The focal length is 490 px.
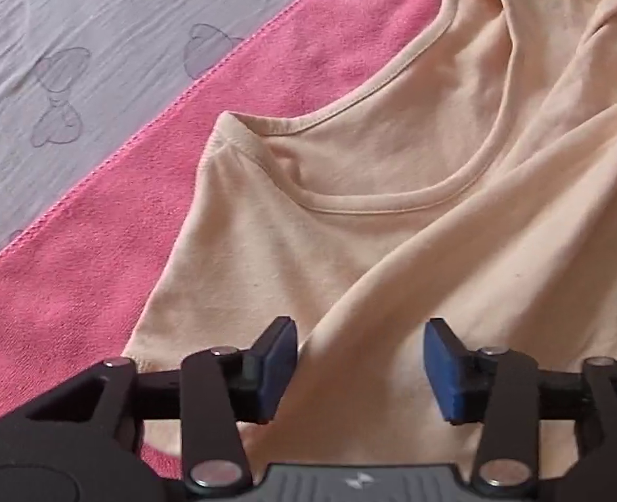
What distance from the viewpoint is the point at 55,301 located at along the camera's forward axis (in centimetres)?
19.2

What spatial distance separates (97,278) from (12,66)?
5.43 inches

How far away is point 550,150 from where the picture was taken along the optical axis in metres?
0.200

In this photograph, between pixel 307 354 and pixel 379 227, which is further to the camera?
pixel 379 227

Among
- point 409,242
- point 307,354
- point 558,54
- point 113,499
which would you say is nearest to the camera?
point 113,499

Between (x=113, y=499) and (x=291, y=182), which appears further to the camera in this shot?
(x=291, y=182)

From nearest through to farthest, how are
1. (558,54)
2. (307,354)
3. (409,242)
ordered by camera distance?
(307,354), (409,242), (558,54)

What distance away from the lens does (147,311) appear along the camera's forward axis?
0.185 meters

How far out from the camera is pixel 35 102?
0.219m

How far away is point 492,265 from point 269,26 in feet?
0.530

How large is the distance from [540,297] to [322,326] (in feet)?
0.284

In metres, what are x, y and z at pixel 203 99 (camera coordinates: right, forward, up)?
(-0.050, 0.220, 0.070)

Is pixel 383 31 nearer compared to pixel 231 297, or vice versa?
pixel 231 297

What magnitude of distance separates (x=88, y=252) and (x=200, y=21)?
13.2cm

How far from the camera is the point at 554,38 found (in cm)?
23.4

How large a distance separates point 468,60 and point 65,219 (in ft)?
0.690

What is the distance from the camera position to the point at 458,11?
23.9 centimetres

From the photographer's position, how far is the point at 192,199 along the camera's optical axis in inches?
7.63

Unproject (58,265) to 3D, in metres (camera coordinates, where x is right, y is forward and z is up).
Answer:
(-0.111, 0.196, -0.008)

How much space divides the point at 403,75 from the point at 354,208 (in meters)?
0.073

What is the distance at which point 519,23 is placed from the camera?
0.225m

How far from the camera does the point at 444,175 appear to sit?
0.210 meters

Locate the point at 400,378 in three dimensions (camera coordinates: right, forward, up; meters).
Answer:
(0.032, 0.170, -0.046)
